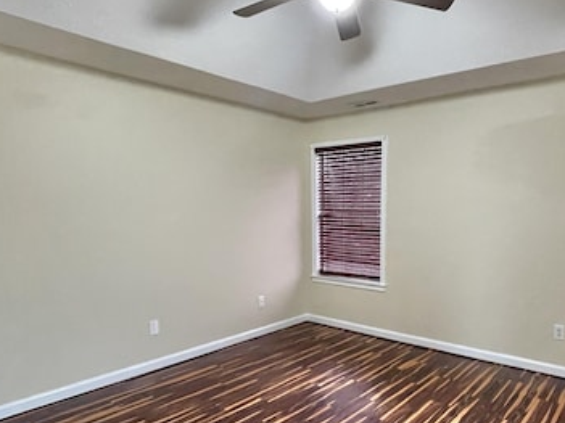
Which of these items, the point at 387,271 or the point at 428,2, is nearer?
the point at 428,2

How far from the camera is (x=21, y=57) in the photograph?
3.16 m

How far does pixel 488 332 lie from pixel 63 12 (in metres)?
3.87

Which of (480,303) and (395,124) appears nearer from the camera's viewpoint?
(480,303)

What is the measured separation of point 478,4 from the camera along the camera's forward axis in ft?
9.34

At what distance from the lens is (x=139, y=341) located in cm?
364

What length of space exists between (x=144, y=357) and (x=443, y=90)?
11.4 feet

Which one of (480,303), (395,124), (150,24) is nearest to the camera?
(150,24)

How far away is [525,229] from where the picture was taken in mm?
3320

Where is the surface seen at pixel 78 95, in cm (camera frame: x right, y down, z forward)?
(-144, -81, 340)

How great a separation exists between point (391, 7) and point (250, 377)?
123 inches

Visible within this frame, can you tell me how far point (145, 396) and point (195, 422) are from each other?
62cm

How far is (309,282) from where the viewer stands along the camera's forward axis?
508 centimetres

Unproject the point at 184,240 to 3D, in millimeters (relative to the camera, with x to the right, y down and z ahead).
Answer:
(-849, 287, 3958)

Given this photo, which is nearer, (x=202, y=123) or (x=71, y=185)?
(x=71, y=185)

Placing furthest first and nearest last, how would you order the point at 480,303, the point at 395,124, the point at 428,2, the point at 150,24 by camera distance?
1. the point at 395,124
2. the point at 480,303
3. the point at 150,24
4. the point at 428,2

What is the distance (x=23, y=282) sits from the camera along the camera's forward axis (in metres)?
3.10

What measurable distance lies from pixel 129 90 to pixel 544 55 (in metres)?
3.09

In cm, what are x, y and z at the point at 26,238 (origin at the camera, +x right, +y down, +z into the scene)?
(-170, 21, 313)

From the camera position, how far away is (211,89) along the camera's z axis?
12.8ft

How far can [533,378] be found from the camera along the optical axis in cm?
308

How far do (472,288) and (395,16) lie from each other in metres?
2.38

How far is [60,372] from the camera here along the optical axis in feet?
10.6
